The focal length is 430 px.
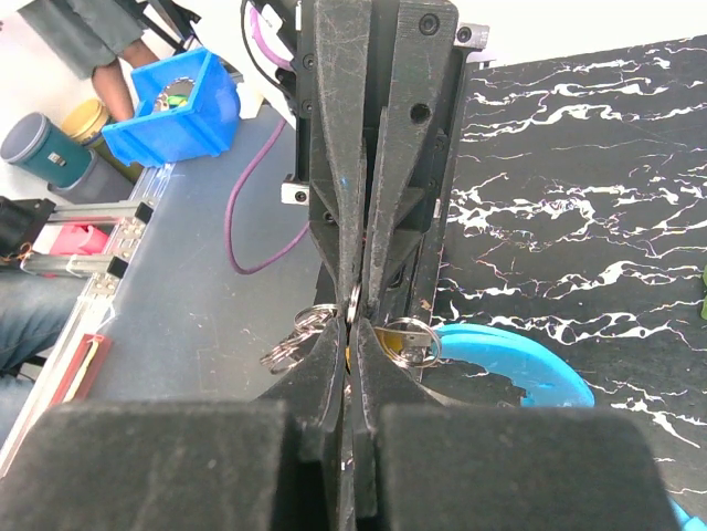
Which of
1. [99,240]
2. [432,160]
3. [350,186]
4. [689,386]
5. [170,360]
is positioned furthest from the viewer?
[99,240]

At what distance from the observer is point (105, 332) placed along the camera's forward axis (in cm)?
67.9

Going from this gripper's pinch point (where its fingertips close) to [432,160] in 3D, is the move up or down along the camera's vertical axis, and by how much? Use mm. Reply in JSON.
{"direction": "up", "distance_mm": 66}

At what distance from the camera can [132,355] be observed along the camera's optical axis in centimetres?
63.1

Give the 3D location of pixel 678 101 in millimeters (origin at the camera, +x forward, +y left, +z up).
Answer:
(479, -364, 189)

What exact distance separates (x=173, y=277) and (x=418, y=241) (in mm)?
573

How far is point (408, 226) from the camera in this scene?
19.1cm

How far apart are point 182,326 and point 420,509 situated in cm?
64.3

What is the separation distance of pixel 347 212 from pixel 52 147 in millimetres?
2098

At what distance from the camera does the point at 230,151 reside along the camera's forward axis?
2.518 ft

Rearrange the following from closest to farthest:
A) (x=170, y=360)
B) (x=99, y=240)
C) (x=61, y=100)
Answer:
(x=170, y=360)
(x=99, y=240)
(x=61, y=100)

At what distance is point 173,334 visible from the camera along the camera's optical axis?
61.8 centimetres

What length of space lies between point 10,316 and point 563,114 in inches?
38.64

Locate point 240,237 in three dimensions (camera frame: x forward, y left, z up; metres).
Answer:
(0.655, 0.172, 0.049)

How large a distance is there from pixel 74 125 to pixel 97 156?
22.1 cm

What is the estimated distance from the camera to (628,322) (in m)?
0.400

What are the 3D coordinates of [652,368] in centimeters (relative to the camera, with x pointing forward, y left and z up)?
(37.7, -26.2, -8.7)

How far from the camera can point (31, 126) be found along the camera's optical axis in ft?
5.861

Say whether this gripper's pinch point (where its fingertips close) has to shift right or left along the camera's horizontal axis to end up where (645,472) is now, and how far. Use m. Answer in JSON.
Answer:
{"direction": "right", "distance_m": 0.022}

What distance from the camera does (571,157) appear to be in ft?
1.639

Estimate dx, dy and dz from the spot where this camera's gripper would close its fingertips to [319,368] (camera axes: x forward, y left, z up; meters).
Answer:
(-0.054, 0.006, -0.002)

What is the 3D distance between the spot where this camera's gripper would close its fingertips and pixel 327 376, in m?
0.058

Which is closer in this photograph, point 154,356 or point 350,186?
point 350,186

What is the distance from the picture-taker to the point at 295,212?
2.076 ft

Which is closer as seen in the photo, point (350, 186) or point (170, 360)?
point (350, 186)

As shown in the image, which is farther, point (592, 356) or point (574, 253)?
point (574, 253)

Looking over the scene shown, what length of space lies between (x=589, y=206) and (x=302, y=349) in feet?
1.362
